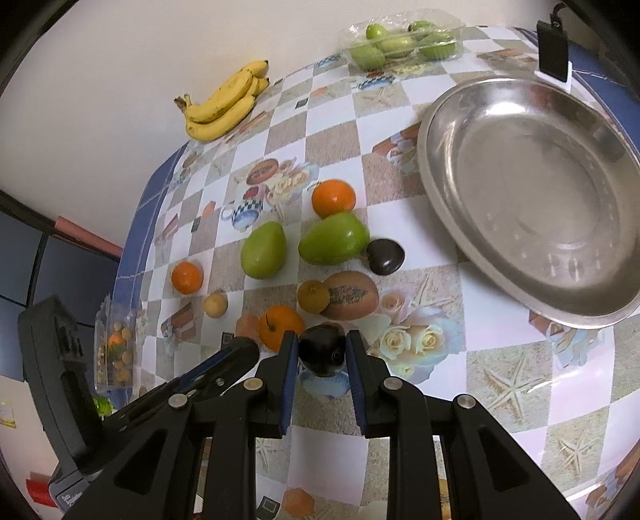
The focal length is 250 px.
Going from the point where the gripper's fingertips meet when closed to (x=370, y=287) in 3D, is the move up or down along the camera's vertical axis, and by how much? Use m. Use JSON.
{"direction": "up", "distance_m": 0.027}

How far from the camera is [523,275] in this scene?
0.404 ft

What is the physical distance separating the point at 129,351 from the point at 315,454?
41.4 cm

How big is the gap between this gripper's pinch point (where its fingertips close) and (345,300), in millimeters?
63

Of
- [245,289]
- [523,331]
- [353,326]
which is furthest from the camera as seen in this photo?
[245,289]

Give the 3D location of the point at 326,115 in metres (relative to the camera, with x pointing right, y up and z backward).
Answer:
(0.009, 0.201, -0.262)

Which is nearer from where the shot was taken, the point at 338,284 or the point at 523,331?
the point at 523,331

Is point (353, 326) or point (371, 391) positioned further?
point (353, 326)

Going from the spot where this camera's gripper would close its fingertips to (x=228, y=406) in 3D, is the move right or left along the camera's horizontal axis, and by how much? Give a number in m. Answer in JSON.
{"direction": "left", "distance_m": 0.029}

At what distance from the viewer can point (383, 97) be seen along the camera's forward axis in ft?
0.746

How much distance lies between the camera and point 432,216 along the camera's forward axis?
171 mm

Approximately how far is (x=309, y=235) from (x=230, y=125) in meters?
0.361

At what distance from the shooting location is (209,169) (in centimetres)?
37.2

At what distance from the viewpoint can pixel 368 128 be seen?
224 millimetres

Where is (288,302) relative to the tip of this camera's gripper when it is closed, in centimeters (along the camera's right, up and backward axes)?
(-2.8, 1.3, -8.4)

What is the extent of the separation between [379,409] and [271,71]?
0.558 metres

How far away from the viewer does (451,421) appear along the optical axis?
6.1 cm

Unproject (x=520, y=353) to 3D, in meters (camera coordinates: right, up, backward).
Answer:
(0.130, -0.050, -0.113)

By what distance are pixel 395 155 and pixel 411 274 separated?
115mm

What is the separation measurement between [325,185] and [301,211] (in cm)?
5.4

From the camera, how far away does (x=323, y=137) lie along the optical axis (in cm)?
25.2

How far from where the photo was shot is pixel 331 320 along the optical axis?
0.617 feet

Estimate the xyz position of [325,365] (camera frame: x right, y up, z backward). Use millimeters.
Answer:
(3, -46, -119)

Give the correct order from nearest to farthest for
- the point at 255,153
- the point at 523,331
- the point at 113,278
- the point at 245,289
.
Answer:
the point at 523,331 < the point at 245,289 < the point at 255,153 < the point at 113,278

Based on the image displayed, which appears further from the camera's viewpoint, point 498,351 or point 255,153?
point 255,153

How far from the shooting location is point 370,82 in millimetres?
247

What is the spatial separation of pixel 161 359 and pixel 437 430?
36.9 cm
